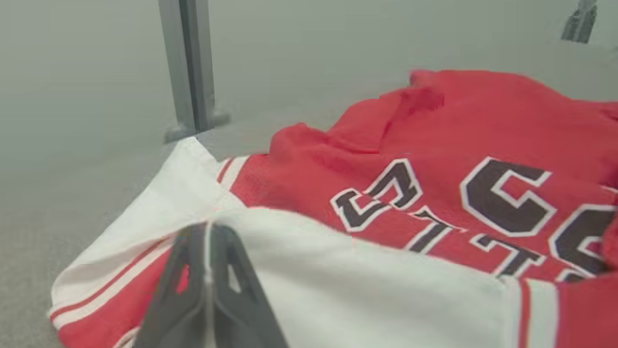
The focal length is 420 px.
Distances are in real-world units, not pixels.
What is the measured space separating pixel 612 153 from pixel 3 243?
1.158 feet

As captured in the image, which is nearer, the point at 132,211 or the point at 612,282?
the point at 612,282

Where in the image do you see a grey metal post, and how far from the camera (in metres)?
(188, 9), 0.561 metres

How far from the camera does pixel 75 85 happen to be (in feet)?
1.621

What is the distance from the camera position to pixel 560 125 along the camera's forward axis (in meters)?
0.307

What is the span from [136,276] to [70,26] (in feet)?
1.378

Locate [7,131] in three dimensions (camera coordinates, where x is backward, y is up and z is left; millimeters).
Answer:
(-459, 57, 370)

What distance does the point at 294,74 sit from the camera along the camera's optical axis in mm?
716

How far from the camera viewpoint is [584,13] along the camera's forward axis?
113.3 cm

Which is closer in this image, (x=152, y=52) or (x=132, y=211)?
(x=132, y=211)

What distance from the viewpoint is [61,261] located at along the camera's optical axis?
19.9 centimetres

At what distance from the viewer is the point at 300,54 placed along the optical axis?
2.307ft

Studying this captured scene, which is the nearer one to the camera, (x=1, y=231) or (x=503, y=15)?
(x=1, y=231)

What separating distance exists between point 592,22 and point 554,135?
105.0 cm

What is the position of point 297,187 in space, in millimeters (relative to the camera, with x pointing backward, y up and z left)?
(-213, -7, 6)

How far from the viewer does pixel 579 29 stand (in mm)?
1150

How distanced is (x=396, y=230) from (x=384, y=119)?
11.8cm

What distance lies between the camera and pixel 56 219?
9.11 inches
